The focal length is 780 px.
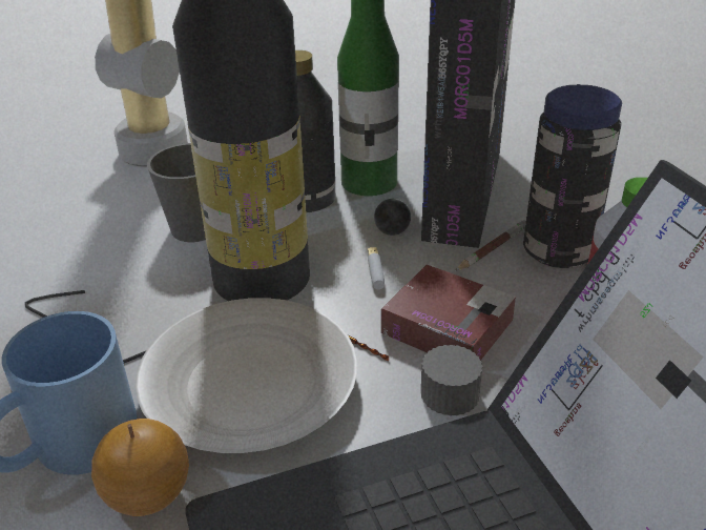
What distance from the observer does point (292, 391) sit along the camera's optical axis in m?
0.574

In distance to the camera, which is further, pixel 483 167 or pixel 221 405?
pixel 483 167

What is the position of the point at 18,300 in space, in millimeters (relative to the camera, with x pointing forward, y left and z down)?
(676, 298, 31)

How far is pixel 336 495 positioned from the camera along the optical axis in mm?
487

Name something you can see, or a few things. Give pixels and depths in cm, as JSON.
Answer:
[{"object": "pencil", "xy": [492, 245], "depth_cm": 71.6}, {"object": "box", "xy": [447, 312], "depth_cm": 61.0}, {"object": "cap", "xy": [451, 380], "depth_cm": 54.5}, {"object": "ball", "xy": [392, 217], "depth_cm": 72.3}]

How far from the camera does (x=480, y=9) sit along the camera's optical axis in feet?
1.968

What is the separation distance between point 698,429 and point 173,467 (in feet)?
0.981

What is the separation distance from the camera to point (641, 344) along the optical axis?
45.7 centimetres

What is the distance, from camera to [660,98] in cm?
98.0

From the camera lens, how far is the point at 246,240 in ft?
2.040

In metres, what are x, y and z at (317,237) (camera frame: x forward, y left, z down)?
(0.747, 0.034, -0.027)

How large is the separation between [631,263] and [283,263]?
11.14 inches

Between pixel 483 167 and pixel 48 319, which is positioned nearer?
pixel 48 319

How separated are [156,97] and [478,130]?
368 mm

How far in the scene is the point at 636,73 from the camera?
104.5 cm

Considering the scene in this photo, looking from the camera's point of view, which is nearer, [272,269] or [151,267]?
[272,269]

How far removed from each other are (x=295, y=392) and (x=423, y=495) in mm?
132

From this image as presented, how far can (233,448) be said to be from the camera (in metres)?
0.512
